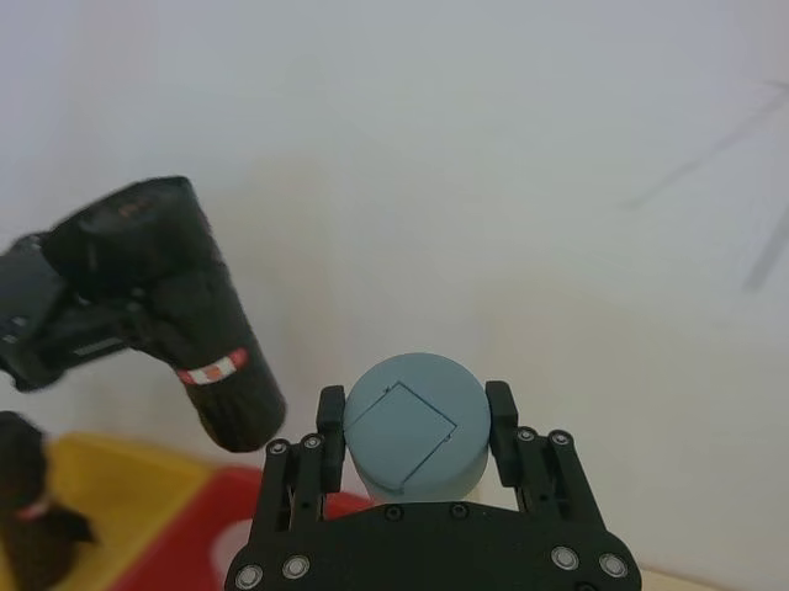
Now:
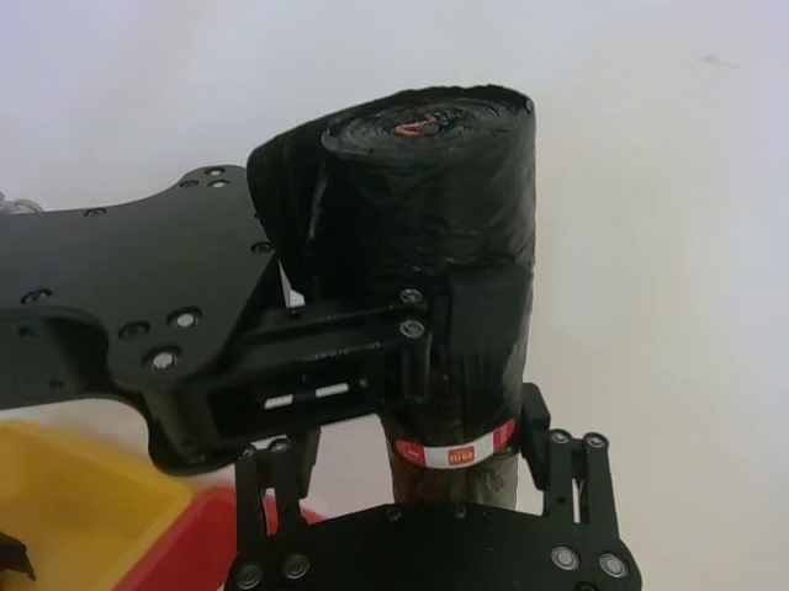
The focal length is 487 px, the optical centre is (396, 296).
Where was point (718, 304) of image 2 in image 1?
[539, 292]
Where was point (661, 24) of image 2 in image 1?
[460, 111]
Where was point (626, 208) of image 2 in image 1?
[465, 232]
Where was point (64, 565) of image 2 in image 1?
[117, 536]
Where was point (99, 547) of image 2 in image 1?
[141, 522]
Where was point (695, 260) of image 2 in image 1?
[517, 263]
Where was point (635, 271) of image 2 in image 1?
[480, 274]
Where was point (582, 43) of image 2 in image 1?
[415, 128]
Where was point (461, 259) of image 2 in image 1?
moved
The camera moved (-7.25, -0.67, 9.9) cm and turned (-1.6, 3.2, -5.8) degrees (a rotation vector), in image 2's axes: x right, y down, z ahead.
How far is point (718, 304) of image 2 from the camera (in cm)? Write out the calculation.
In image 1: (539, 292)
Lens distortion: small
Without the rotation = (539, 292) rotated by (1.6, -3.2, 5.8) degrees = (510, 291)
Parallax in x = 510 - 718 = -208 px
Pixels from centre = 510 - 396 = 114 px
Depth = (focal length × move right - pixels from centre × move ahead) / parallax = (487 × (-7.25) - 114 × 9.9) / (-208) = (-3530.75 - 1128.6) / (-208) = -4659.35 / (-208) = 22.4 cm
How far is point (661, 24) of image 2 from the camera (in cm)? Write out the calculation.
In image 1: (460, 111)
Lens distortion: small
Without the rotation = (460, 111) rotated by (1.6, -3.2, 5.8) degrees = (452, 103)
Parallax in x = 452 - 661 = -209 px
Pixels from centre = 452 - 396 = 56 px
Depth = (focal length × move right - pixels from centre × move ahead) / parallax = (487 × (-7.25) - 56 × 9.9) / (-209) = (-3530.75 - 554.4) / (-209) = -4085.15 / (-209) = 19.5 cm
